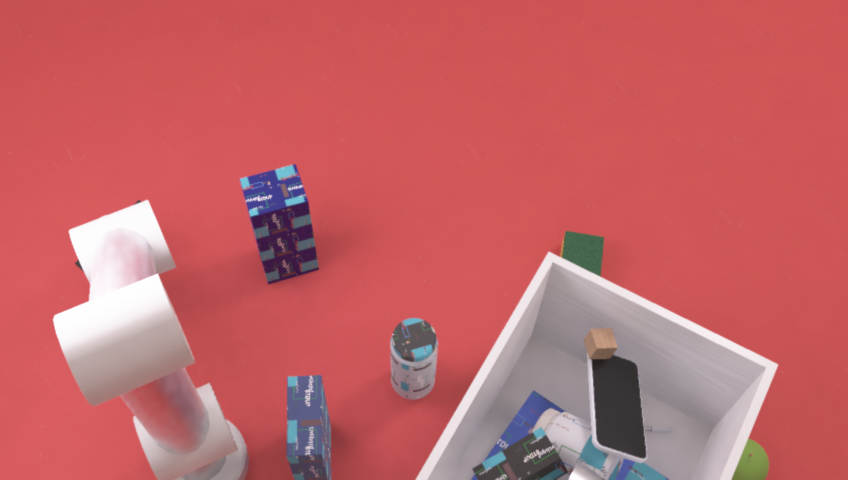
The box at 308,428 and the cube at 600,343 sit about 0.37 metres from each other.
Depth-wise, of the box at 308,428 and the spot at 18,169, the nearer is the box at 308,428.
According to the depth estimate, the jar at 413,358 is 1.18 metres from the camera.
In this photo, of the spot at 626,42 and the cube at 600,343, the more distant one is the spot at 626,42.
